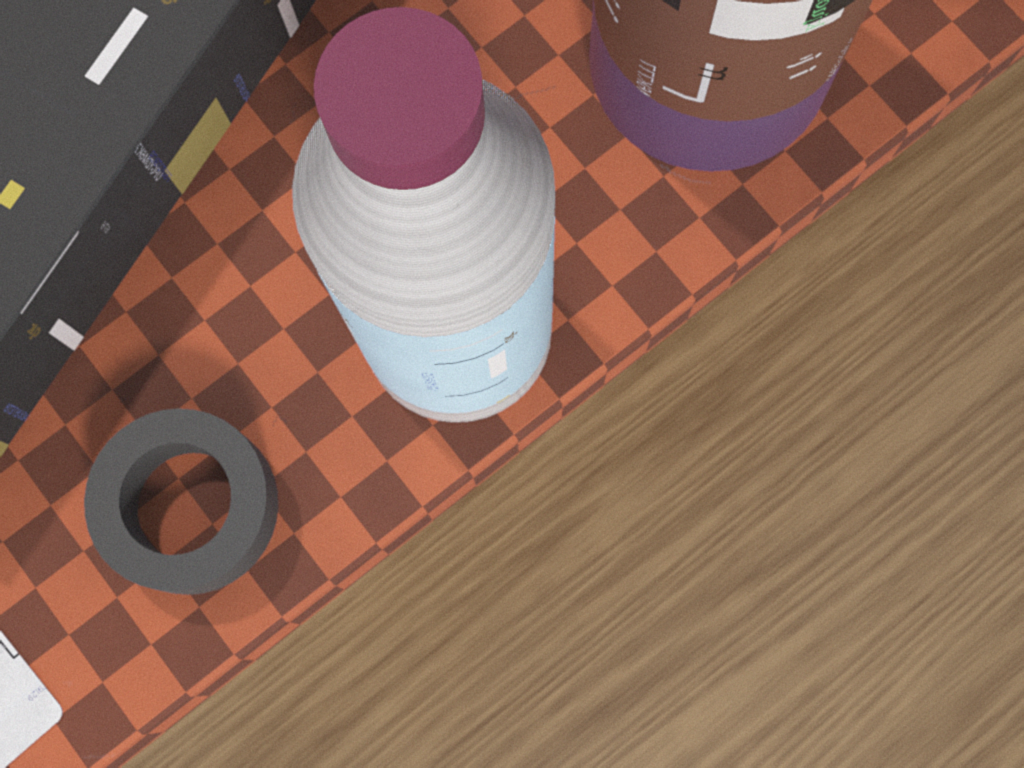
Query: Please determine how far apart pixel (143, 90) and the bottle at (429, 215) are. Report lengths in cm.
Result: about 15.8 cm
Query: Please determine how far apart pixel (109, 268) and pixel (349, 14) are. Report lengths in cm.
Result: about 11.2 cm
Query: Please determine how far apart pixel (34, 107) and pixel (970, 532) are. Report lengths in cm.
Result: about 91.5 cm
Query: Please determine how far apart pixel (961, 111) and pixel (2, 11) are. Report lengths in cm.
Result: about 97.4 cm
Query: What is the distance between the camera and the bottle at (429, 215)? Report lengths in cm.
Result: about 27.1 cm
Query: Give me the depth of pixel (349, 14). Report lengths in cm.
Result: about 44.6 cm
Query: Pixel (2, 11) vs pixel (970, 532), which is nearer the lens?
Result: pixel (2, 11)
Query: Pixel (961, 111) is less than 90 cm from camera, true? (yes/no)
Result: no
